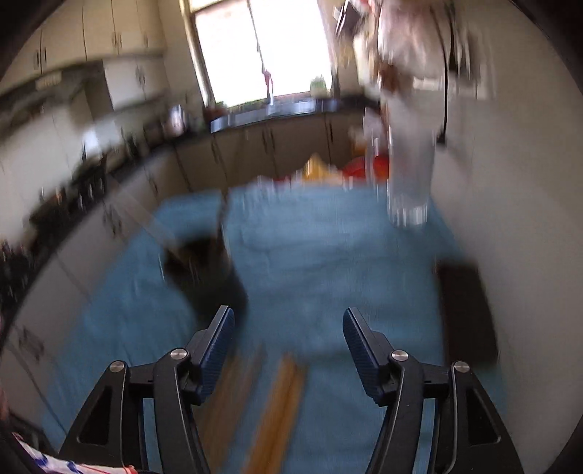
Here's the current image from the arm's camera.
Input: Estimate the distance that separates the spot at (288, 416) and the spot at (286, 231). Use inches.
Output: 11.4 inches
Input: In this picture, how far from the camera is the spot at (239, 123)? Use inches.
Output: 48.7 inches
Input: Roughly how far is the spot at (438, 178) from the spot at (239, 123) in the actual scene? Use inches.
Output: 47.2 inches
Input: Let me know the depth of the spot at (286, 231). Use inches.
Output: 15.3 inches
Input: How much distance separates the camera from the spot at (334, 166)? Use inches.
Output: 52.8 inches
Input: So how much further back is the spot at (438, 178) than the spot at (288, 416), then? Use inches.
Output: 13.9 inches
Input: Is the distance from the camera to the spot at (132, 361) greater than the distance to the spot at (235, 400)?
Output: Yes
